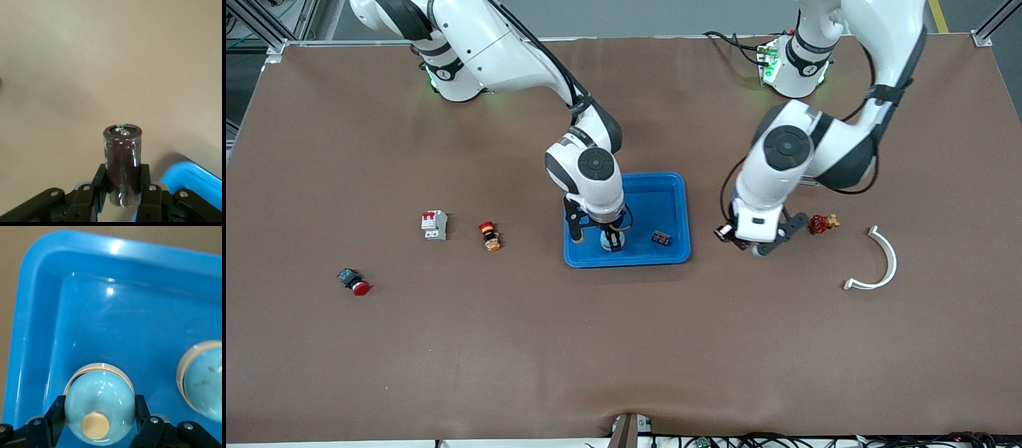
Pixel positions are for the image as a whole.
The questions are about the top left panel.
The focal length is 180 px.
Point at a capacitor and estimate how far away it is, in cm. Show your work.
Pixel: (122, 166)
Opposite edges: (122, 124), (122, 206)
Size in pixels = 206 - 124 = 82 px
Actual size ≈ 6.9 cm
Depth = focal length * actual size / size in pixels = 180 * 6.9 / 82 = 15.1 cm
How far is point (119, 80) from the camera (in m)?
0.320
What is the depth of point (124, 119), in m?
0.328
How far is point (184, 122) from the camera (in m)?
0.328
